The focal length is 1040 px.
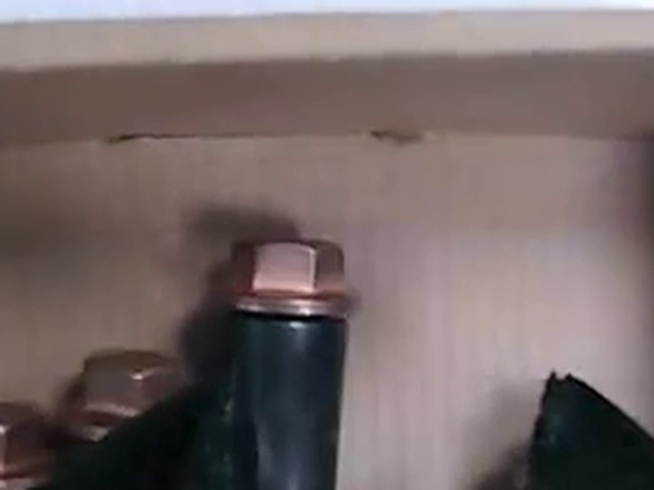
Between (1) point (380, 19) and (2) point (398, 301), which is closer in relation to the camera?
(1) point (380, 19)

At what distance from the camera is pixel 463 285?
145mm

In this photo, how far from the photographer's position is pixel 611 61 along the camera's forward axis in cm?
10.5

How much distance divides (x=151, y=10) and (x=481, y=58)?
53 mm

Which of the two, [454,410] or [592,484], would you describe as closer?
[592,484]

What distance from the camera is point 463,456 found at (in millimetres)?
145

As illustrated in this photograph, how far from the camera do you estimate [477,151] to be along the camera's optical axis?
145 mm

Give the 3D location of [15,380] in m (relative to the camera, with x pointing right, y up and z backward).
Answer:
(-0.042, -0.018, -0.142)

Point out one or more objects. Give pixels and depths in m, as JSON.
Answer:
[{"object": "box", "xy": [266, 82], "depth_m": 0.108}]

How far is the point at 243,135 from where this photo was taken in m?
0.142

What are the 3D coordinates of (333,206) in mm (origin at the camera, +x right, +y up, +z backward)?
(1, 5, -144)

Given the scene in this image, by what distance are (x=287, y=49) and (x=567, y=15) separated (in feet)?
0.089

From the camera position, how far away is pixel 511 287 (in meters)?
0.145

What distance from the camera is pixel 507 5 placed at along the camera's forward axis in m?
0.140

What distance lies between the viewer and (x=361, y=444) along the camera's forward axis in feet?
0.475

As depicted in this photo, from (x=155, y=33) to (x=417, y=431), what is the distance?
0.235 ft
